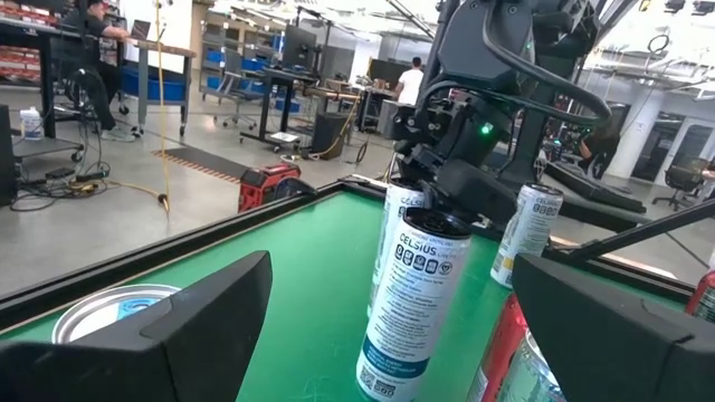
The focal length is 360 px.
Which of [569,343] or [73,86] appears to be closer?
[569,343]

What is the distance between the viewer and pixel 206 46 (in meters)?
4.454

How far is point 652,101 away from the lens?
384.5 centimetres

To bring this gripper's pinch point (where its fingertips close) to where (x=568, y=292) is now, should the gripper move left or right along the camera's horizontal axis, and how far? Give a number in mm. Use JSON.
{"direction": "right", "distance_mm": 38}

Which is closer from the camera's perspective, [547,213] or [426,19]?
[547,213]

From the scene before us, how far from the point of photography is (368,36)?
445.9 centimetres

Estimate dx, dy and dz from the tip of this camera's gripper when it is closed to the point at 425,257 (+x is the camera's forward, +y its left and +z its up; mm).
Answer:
(135, -33, -17)

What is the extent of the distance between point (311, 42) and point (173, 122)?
5.669 ft

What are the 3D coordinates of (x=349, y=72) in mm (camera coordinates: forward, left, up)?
(4488, 144, 1647)

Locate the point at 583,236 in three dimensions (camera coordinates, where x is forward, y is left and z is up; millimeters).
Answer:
(1001, -622, -88)

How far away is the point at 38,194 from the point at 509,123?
8.276ft

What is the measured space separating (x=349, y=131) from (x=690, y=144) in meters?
3.588

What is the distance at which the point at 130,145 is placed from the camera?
3.040 meters

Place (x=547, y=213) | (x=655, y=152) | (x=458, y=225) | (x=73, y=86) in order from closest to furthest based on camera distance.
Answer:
(x=458, y=225), (x=547, y=213), (x=73, y=86), (x=655, y=152)

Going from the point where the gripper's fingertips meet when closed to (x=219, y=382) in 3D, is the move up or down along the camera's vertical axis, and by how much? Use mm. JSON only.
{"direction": "down", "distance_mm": 19}

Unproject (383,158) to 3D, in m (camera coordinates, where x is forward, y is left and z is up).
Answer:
(4.035, -0.257, 0.518)

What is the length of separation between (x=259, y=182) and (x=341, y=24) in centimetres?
318.4

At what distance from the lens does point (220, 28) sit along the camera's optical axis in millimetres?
4515

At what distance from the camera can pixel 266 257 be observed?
10.3 centimetres

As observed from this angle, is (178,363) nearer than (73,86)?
Yes

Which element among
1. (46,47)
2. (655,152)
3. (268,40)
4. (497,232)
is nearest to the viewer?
(497,232)

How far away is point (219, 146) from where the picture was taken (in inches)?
139.32

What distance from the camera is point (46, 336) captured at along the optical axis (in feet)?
0.935

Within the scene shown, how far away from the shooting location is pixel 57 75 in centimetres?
279.5

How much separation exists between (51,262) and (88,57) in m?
2.129

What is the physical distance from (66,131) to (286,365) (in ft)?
11.354

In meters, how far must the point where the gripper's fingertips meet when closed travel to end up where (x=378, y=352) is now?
0.191
